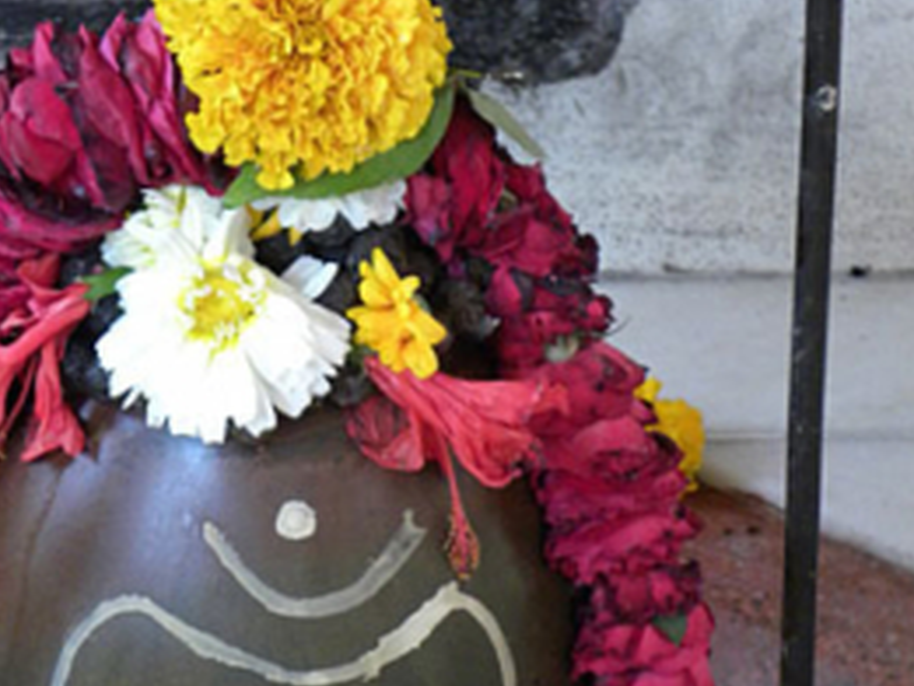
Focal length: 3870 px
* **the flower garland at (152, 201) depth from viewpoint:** 859 mm
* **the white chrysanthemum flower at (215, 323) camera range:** 846 mm
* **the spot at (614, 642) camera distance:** 898 mm
